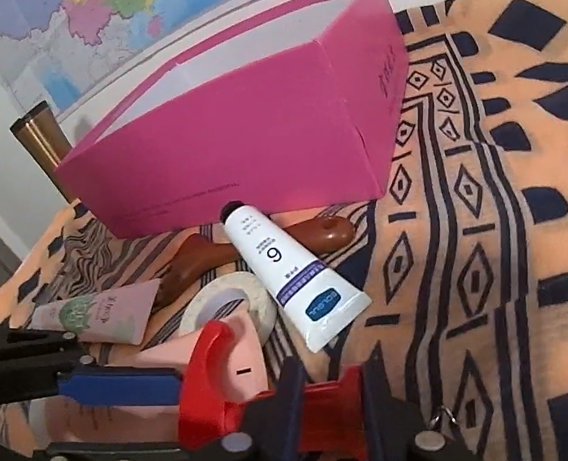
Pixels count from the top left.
Report the depth value at point (x=226, y=89). Answer in inches.
=> The camera is 7.9 inches from point (x=226, y=89).
Can you tell how far point (x=200, y=174) is from the camera, in inches?
=> Point (x=200, y=174) sits about 10.2 inches away.
Identify whichever of point (x=257, y=358) and point (x=27, y=281) lies farther from the camera.
=> Point (x=27, y=281) is further away.
So which is further, point (x=450, y=30) or point (x=382, y=111)?
=> I'd go with point (x=450, y=30).
